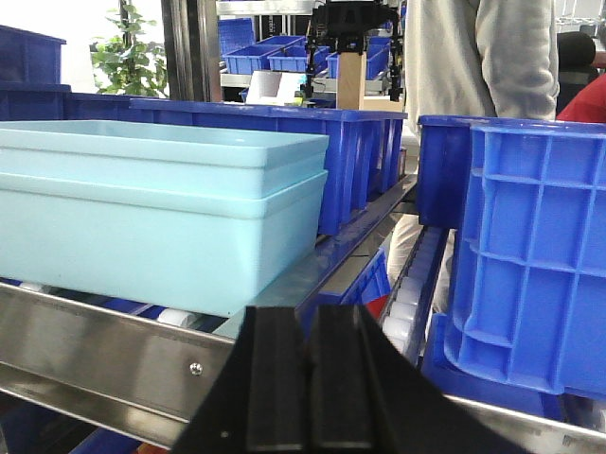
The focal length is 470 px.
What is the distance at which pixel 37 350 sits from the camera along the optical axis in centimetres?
35.6

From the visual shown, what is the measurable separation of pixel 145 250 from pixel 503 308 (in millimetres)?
272

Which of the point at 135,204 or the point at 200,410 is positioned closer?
the point at 200,410

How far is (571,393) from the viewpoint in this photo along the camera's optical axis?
1.003ft

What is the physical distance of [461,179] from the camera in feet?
2.460

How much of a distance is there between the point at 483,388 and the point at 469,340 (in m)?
0.052

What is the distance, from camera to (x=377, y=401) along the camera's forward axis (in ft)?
0.269

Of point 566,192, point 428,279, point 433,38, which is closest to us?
point 566,192

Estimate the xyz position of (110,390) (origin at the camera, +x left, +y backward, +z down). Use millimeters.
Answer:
(138, -337, 129)

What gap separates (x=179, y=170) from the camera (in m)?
0.358

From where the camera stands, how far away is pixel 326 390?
3.45 inches

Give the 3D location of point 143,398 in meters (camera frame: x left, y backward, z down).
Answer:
(0.111, -0.329, 0.132)

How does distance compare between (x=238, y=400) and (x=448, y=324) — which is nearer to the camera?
(x=238, y=400)

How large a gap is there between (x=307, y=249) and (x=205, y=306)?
0.164m

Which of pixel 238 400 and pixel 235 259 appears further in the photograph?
pixel 235 259

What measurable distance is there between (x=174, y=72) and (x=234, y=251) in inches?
31.96

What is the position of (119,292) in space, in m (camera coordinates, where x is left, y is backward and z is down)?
(0.156, -0.400, 0.070)

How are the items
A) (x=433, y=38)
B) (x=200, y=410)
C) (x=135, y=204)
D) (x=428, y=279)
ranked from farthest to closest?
(x=433, y=38) > (x=428, y=279) > (x=135, y=204) > (x=200, y=410)

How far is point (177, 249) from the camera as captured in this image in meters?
0.374

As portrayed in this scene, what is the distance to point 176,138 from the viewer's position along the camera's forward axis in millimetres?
619

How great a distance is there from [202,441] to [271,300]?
0.299 meters

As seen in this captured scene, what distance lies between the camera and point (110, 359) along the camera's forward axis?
1.096 feet

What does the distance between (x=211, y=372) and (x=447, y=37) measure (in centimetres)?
107.1
